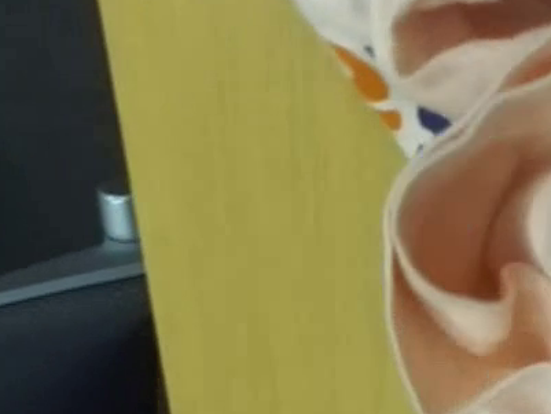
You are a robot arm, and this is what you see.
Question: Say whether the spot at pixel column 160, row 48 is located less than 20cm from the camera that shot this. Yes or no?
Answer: no

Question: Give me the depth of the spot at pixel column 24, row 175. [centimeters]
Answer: 221.4cm

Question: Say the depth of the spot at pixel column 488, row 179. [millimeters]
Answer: 167mm

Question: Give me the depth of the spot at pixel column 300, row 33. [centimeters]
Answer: 30.6cm

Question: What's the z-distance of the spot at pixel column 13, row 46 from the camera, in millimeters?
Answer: 2058mm

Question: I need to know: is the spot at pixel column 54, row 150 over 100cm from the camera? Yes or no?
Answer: yes

